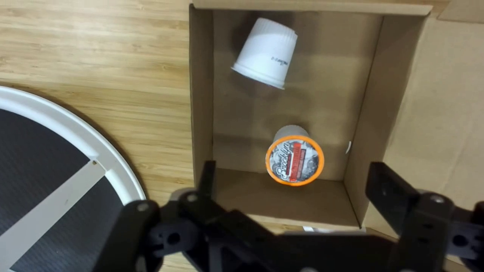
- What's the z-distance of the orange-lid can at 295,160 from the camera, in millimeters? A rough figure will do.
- Its depth is about 243 mm.
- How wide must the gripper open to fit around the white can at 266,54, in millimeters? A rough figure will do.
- Just about 38 mm.
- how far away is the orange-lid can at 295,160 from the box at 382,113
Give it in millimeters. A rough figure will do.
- My estimate is 78 mm.
